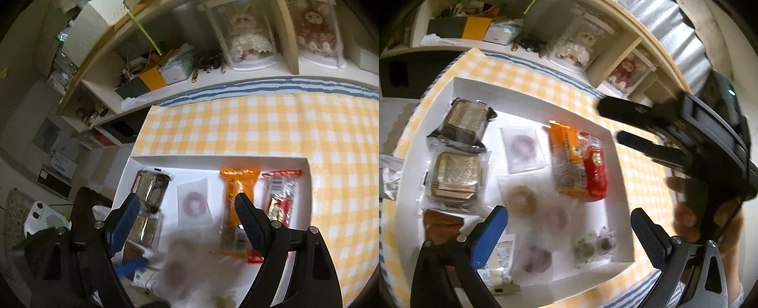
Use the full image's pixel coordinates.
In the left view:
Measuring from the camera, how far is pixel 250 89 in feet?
0.885

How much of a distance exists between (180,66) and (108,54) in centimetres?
41.1

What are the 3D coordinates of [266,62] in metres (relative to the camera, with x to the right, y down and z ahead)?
(0.205, -0.239, 0.278)

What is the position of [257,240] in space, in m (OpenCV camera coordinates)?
(0.041, 0.049, 0.067)

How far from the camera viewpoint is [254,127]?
0.237 meters

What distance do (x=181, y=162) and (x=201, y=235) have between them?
4.90 inches

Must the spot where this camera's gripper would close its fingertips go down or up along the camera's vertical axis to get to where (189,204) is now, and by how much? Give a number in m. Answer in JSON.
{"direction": "down", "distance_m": 0.043}

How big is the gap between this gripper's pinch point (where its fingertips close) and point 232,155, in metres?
0.091

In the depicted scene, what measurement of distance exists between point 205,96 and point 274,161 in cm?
23.1

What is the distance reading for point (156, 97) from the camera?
47.1 cm

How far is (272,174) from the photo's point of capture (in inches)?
6.67

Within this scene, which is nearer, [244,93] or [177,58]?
[244,93]

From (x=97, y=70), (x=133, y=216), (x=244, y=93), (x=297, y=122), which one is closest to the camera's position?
(x=133, y=216)

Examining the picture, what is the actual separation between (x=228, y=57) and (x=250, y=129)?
0.755ft

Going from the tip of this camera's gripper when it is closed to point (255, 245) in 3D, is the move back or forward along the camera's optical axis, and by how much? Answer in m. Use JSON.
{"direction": "back", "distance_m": 0.061}

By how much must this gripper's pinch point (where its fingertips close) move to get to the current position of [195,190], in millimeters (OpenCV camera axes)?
(14, 21, 108)

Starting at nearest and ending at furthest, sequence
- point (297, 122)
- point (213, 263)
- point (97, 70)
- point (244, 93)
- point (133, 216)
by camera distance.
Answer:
point (133, 216) < point (213, 263) < point (297, 122) < point (244, 93) < point (97, 70)

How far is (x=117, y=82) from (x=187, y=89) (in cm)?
39.9

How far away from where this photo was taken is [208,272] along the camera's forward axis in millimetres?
164

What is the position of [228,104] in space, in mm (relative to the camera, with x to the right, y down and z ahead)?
(87, -106, 282)

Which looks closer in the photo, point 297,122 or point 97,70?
point 297,122

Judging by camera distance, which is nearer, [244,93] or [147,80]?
[244,93]

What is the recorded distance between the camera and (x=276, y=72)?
25.8 cm

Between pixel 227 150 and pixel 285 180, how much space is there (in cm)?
11.8

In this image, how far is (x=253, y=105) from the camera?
251 millimetres

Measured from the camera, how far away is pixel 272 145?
210 millimetres

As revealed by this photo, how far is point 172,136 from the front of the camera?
32.3cm
